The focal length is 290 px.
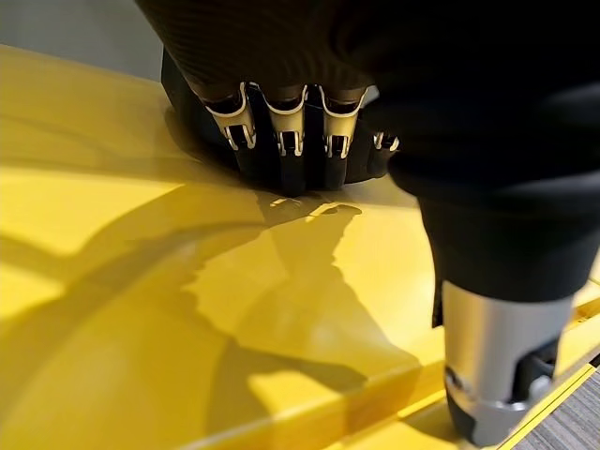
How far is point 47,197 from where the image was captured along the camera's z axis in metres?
0.11

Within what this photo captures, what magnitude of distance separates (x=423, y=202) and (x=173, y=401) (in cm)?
8.1

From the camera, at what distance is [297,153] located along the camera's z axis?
15.0 centimetres

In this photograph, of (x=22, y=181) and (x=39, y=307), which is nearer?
(x=39, y=307)

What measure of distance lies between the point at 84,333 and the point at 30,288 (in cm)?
2.2

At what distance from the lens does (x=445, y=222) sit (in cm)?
6.3

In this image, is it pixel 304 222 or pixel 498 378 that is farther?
pixel 304 222

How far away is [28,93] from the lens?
15.3 centimetres

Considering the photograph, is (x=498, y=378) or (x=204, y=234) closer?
(x=498, y=378)

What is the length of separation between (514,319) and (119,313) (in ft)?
0.34

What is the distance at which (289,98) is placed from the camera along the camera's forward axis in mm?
127

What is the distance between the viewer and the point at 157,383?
0.08 metres

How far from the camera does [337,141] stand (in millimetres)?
151

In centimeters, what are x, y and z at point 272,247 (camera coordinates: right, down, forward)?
(-1.6, 0.3, 13.5)

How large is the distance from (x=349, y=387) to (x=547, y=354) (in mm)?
54

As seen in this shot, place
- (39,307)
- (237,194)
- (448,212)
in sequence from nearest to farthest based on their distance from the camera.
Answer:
(448,212), (39,307), (237,194)

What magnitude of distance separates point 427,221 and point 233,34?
66 mm

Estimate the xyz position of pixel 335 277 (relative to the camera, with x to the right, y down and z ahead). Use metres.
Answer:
(0.013, 0.016, 0.133)

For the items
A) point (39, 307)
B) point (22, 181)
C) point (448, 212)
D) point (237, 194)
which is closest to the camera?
point (448, 212)

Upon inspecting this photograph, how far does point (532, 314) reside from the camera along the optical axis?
6.3cm

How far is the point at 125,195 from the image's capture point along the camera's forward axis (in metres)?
0.13

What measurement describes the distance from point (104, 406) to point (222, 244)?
0.07 m

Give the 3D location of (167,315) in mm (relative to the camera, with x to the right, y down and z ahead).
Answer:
(-44, 23, 93)
